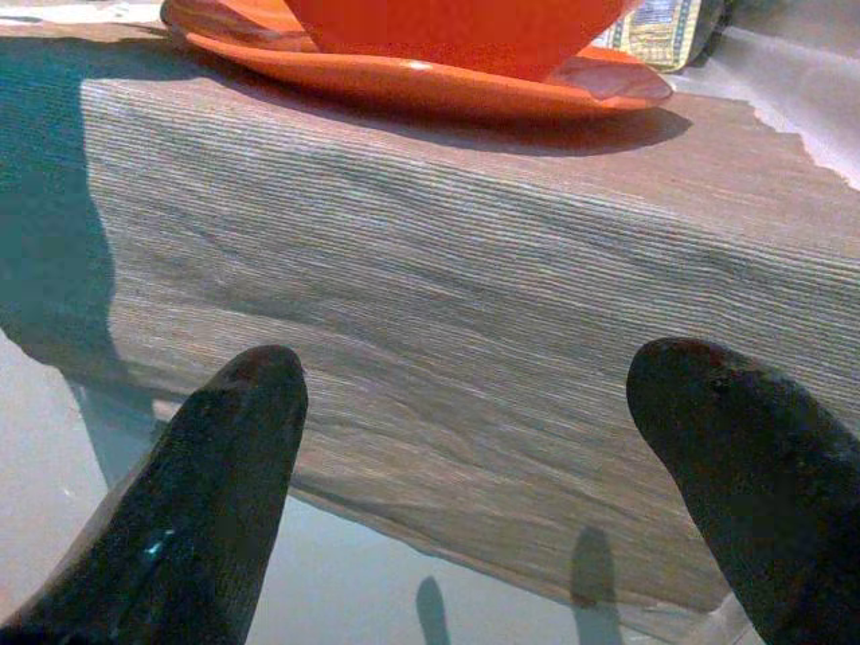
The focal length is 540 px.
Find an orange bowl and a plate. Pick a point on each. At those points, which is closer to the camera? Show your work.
Orange bowl: pixel (520, 39), depth ≈ 19.7 cm
Plate: pixel (255, 34), depth ≈ 21.9 cm
Depths: 19.7 < 21.9
Answer: orange bowl
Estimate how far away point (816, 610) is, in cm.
6.1
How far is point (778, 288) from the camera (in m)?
0.133
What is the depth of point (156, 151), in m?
0.174
